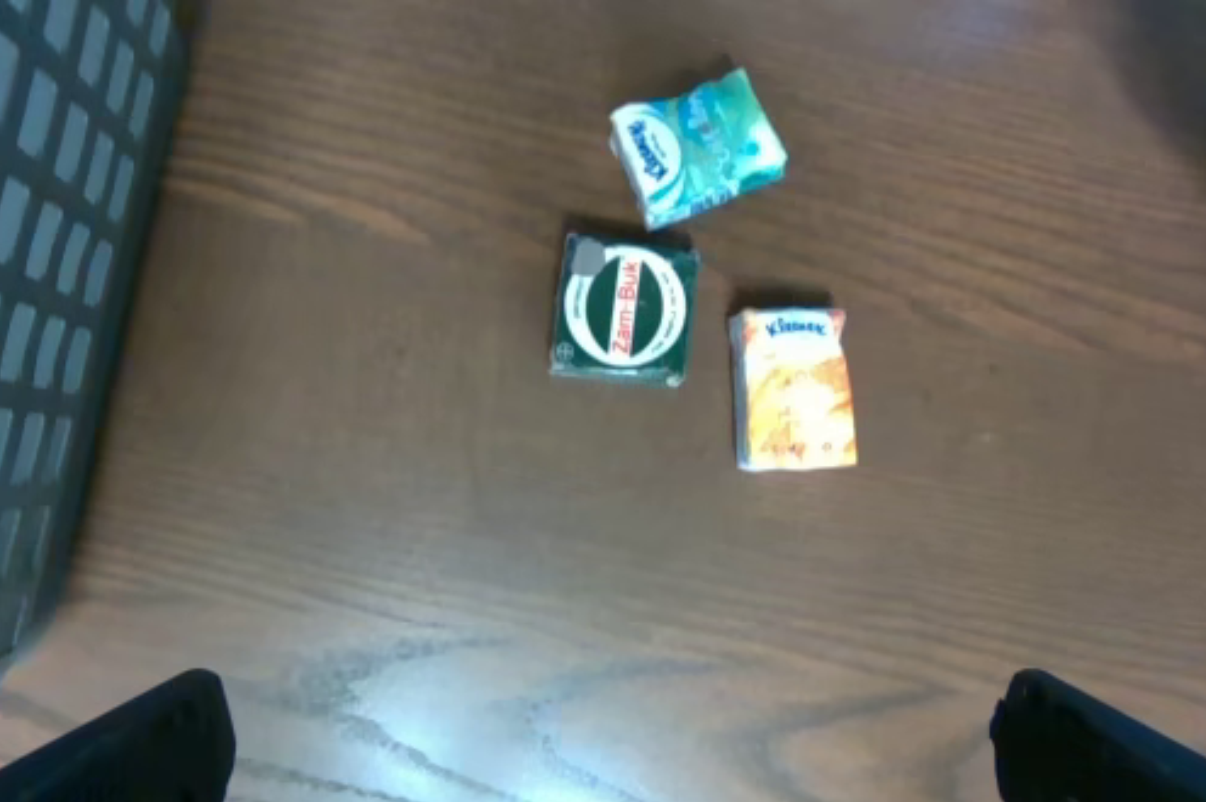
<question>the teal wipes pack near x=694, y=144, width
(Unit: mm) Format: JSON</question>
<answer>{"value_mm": 69}</answer>
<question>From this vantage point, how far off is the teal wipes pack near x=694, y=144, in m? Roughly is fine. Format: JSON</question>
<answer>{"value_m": 0.36}</answer>
